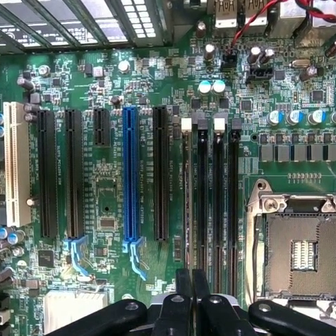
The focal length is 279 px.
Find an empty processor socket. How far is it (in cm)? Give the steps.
Position in the image: (304, 248)
Opposite edges: (303, 297), (306, 214)
Apparent size = √((306 - 303)² + (297 - 214)²) = 83 px
Physical size ≈ 5.7 cm
Depth = focal length × physical size / apparent size = 279 × 5.7 / 83 = 19.2 cm
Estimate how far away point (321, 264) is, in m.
0.185
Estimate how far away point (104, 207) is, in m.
0.200
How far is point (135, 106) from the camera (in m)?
0.193
